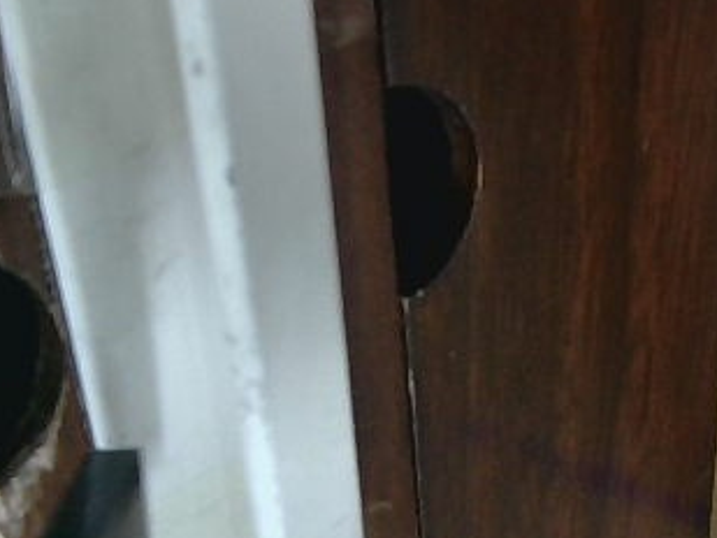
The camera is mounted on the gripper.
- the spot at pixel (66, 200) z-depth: 13.5 cm
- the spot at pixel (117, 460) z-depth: 13.8 cm
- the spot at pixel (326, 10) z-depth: 15.6 cm
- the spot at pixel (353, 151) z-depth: 16.8 cm
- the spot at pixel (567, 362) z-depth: 22.3 cm
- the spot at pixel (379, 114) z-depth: 16.9 cm
